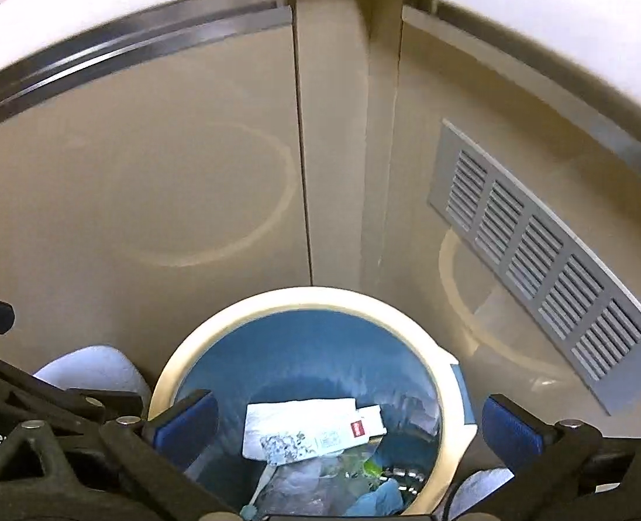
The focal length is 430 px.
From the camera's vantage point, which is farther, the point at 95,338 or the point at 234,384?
the point at 234,384

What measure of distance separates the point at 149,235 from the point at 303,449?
337 millimetres

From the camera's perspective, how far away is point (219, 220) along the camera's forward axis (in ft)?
1.400

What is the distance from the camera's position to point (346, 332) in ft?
1.622

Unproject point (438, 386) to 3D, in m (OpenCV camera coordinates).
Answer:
(0.111, 0.119, 0.397)

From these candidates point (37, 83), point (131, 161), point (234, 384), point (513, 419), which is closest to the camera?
point (513, 419)

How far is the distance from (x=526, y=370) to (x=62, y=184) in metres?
0.384

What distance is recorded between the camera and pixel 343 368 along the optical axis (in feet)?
1.794

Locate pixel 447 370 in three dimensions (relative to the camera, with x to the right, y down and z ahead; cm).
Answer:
(12.2, 10.6, 40.5)

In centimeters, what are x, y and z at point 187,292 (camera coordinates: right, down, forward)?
(-14.6, 3.3, 46.9)

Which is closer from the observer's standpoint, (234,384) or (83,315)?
(83,315)

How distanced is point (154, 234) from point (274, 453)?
32.4cm

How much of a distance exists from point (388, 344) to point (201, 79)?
0.325 m

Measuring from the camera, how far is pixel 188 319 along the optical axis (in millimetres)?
499

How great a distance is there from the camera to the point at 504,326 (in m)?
0.303

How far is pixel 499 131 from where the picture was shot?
25.8 centimetres

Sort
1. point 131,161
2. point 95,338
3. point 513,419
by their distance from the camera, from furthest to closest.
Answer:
point 95,338, point 131,161, point 513,419

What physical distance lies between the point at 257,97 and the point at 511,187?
22.2 cm

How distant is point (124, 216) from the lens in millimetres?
363

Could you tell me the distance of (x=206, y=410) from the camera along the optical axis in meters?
0.120

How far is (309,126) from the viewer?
412 mm

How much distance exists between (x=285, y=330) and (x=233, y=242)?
0.127 m
